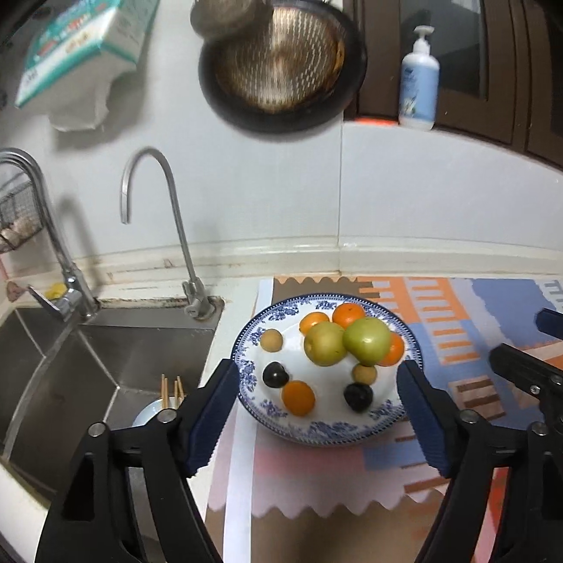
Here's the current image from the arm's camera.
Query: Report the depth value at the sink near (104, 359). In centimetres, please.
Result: 40.4 cm
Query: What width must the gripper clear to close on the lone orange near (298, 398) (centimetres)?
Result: 3.5 cm
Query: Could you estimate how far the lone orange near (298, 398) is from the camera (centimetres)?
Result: 23.2 cm
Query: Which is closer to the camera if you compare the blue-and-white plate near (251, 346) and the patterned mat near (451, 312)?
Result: The blue-and-white plate
